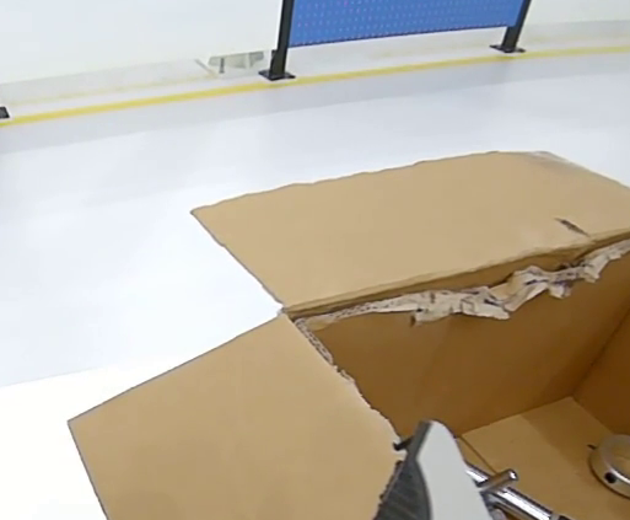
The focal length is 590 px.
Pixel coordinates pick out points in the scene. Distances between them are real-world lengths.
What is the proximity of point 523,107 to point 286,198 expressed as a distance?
123.25 inches

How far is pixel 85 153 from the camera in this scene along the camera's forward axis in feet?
7.738

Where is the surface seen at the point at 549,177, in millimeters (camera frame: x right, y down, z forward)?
(155, -52, 491)

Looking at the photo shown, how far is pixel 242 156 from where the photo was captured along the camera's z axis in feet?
8.146

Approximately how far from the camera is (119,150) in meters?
2.414

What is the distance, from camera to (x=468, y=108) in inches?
126.44

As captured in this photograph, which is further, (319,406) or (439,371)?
(439,371)

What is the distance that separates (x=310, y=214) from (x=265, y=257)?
5.9cm

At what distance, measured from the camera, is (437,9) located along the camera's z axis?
11.876 feet

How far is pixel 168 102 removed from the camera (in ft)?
9.508

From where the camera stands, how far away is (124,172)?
7.396 feet

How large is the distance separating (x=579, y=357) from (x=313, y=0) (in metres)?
3.003

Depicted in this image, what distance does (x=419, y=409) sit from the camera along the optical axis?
0.422 meters

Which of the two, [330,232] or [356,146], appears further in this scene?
[356,146]

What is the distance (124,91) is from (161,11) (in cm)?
37.8

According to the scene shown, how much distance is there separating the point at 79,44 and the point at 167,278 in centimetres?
151.2

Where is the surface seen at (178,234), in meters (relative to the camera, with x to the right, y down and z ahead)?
(-0.422, -0.094, 1.931)

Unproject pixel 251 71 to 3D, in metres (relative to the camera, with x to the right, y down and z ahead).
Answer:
(-0.330, -0.938, 3.267)

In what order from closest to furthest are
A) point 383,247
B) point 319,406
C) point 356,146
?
point 319,406, point 383,247, point 356,146

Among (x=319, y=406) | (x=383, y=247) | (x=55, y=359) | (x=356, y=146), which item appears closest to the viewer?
(x=319, y=406)

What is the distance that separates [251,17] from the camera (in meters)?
3.071

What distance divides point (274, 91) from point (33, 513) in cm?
296.7

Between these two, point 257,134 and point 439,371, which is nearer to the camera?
point 439,371
